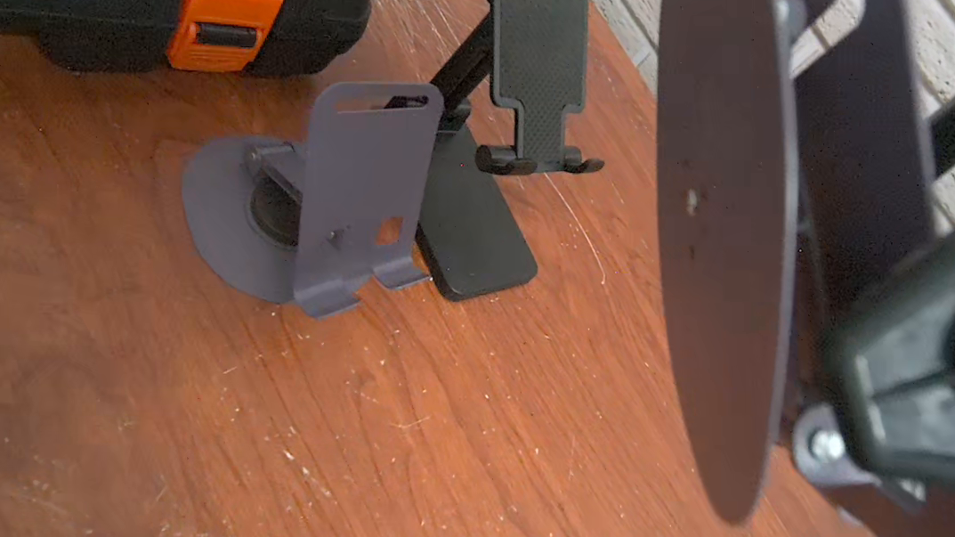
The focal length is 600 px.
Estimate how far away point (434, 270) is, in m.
0.310
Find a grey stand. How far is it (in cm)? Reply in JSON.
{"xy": [304, 213], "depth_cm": 21.5}
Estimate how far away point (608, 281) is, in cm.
40.9
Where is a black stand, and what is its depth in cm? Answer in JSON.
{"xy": [523, 46], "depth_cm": 27.6}
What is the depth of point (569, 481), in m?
0.301
